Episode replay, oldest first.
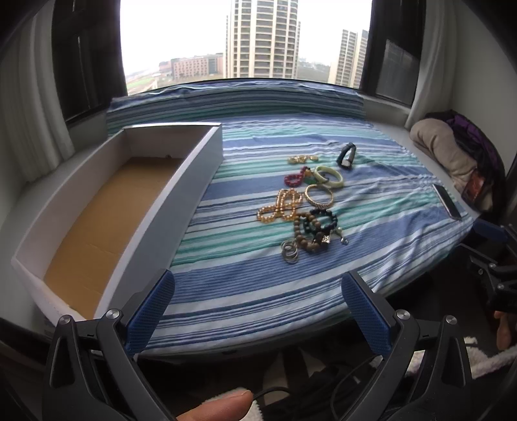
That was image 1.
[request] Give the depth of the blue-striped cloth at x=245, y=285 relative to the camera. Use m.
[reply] 0.278 meters
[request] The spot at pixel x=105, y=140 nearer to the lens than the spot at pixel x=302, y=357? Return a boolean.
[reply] false
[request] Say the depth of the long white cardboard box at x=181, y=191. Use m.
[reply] 0.297 meters
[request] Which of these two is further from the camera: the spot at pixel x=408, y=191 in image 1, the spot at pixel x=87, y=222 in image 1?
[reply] the spot at pixel x=408, y=191 in image 1
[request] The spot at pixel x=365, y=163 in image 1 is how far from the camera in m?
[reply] 0.528 meters
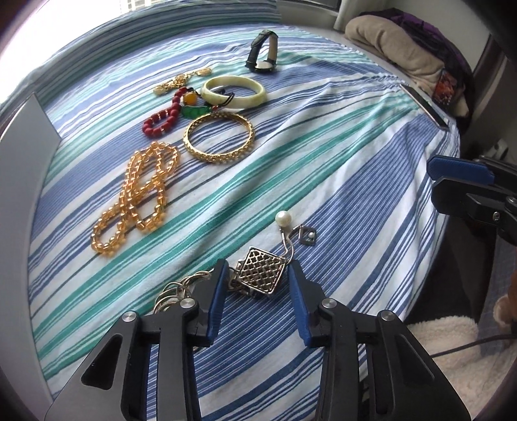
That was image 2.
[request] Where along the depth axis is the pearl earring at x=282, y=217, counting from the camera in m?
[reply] 0.139 meters
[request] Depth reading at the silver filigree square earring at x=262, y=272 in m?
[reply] 0.119 meters
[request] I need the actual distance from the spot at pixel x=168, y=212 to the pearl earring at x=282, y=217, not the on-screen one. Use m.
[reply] 0.084 meters
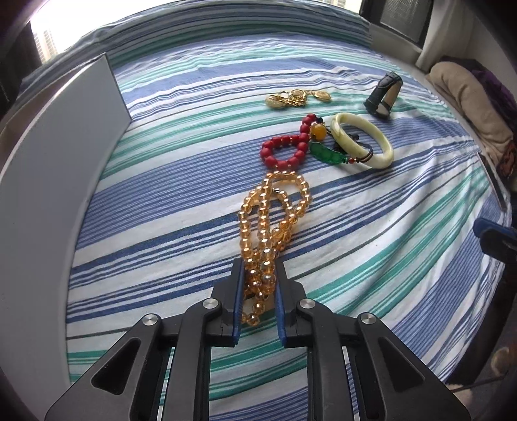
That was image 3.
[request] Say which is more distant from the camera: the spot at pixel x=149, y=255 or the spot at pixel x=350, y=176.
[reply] the spot at pixel x=350, y=176
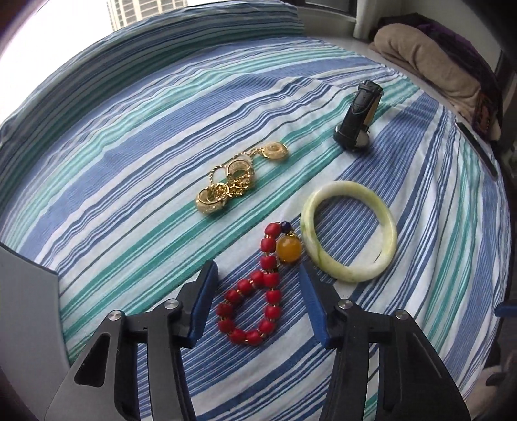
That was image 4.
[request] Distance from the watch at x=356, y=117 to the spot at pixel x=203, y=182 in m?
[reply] 0.144 meters
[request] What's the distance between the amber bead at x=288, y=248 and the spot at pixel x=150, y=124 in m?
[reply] 0.215 meters
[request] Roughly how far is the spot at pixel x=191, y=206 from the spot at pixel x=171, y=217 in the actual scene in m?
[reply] 0.018 meters
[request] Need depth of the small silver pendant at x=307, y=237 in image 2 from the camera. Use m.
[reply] 0.140 meters
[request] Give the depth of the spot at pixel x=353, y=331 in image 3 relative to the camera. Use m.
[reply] 0.064 meters
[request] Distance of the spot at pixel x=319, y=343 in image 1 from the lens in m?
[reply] 0.316 meters
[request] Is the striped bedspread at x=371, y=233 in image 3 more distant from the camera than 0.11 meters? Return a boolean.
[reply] true
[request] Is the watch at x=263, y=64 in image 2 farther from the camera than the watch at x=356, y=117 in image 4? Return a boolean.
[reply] true
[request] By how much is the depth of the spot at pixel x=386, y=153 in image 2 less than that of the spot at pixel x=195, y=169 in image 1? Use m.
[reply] 0.143 meters
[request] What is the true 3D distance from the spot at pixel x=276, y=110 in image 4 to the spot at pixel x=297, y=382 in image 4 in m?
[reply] 0.248 meters
